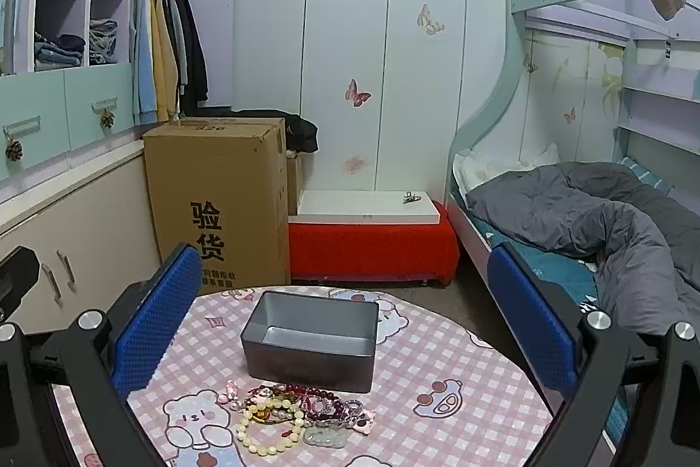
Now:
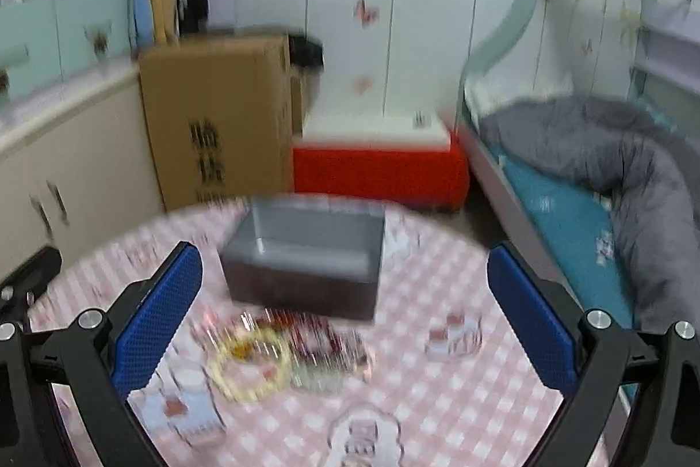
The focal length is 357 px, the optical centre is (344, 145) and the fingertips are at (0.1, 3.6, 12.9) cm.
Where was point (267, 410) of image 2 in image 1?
[286, 461]
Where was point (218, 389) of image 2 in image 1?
[243, 445]
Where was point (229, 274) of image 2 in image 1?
[247, 352]
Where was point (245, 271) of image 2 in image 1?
[260, 350]
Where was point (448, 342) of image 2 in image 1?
[434, 404]
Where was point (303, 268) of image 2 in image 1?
[310, 346]
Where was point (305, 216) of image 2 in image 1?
[309, 303]
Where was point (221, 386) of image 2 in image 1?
[245, 442]
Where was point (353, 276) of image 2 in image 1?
[352, 353]
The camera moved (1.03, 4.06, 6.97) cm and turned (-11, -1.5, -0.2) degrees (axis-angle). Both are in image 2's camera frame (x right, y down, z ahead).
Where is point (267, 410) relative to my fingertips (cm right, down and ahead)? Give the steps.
Same point in image 1: (286, 461)
Lens distortion: too large to triangulate
Estimated depth ≈ 21.3 cm
Right of the camera ≈ -5.9 cm
Down from the camera ≈ 20.3 cm
Offset = (right, down, depth) - fingertips = (-5.9, 20.3, 21.3) - (0.1, 3.6, 12.9) = (-6.0, 16.7, 8.4) cm
Would closing now pinch that exact spot? no
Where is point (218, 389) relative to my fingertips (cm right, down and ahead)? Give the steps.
Same point in image 1: (243, 445)
Lens distortion: too large to triangulate
Estimated depth ≈ 22.5 cm
Right of the camera ≈ -10.1 cm
Down from the camera ≈ 19.6 cm
Offset = (right, down, depth) - fingertips = (-10.1, 19.6, 22.5) - (0.1, 3.6, 12.9) = (-10.2, 16.0, 9.6) cm
Would closing now pinch that exact spot? no
